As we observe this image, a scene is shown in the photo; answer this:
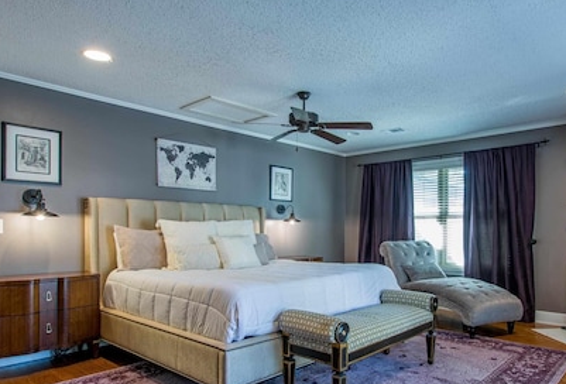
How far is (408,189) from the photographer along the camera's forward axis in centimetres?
614

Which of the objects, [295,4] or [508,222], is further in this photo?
[508,222]

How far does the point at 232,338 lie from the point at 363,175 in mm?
4739

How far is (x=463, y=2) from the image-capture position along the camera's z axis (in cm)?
234

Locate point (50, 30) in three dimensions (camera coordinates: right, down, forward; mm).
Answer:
(-1499, -1038, 3006)

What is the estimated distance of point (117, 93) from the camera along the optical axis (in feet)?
14.2

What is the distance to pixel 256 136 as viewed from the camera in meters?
5.81

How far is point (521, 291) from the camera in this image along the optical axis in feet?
15.5

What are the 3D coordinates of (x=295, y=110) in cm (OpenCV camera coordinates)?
(13, -71, 374)

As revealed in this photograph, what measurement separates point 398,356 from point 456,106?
2.68 metres

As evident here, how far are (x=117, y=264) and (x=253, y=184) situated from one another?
2.14 meters

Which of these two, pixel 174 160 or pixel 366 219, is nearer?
pixel 174 160

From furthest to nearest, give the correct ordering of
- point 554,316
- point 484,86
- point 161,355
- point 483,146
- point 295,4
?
point 483,146, point 554,316, point 484,86, point 161,355, point 295,4

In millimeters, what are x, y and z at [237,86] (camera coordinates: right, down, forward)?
(-389, -949, 3933)

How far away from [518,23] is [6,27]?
10.8ft

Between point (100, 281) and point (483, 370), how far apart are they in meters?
3.54

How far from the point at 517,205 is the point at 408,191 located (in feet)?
5.38

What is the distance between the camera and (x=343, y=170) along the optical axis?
715 cm

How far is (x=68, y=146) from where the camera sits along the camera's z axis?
424 cm

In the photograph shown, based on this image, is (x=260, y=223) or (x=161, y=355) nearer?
(x=161, y=355)

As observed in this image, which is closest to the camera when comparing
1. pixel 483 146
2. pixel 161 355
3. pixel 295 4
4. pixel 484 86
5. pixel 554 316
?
pixel 295 4

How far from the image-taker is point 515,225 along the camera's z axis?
16.0ft

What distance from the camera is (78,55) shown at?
11.2 ft
